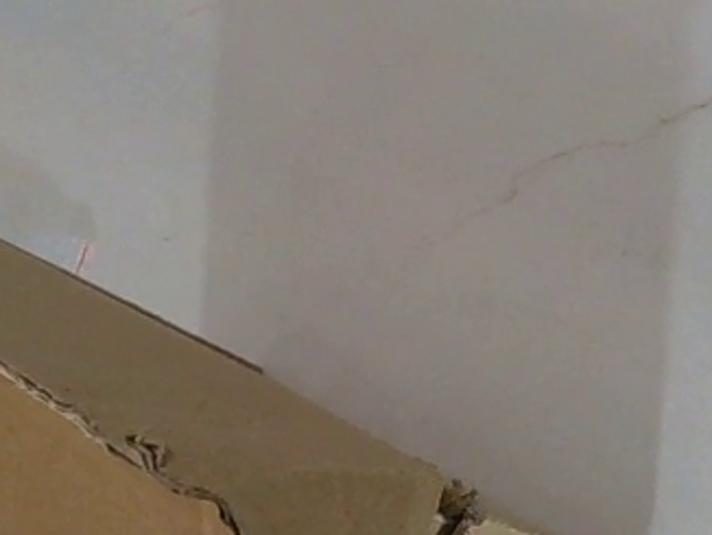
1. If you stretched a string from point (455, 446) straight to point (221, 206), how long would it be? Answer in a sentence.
The distance is about 14.1cm.
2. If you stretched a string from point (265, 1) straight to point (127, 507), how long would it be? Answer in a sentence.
The distance is about 28.3cm.
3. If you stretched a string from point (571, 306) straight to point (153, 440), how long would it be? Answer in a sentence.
The distance is about 20.5cm.
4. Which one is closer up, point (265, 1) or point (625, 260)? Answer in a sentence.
Point (625, 260) is nearer.
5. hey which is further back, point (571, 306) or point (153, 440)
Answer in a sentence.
That's point (571, 306).
